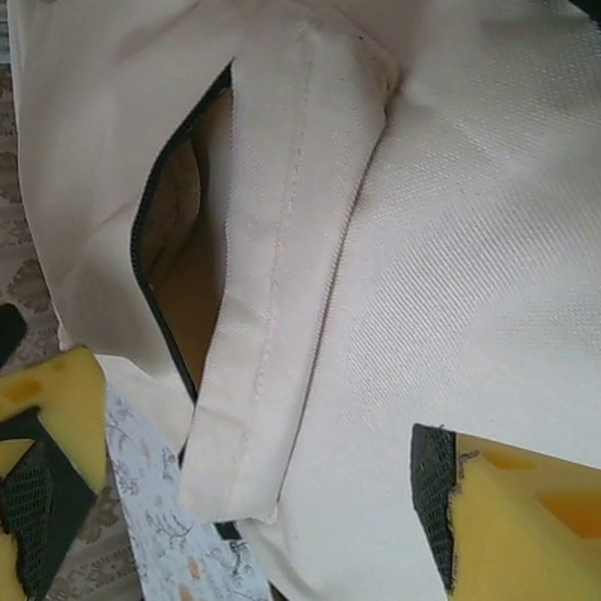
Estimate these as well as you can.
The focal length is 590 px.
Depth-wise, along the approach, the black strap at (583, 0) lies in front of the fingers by 0.050 meters.
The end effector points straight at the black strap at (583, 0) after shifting 0.068 meters right and 0.066 meters up.
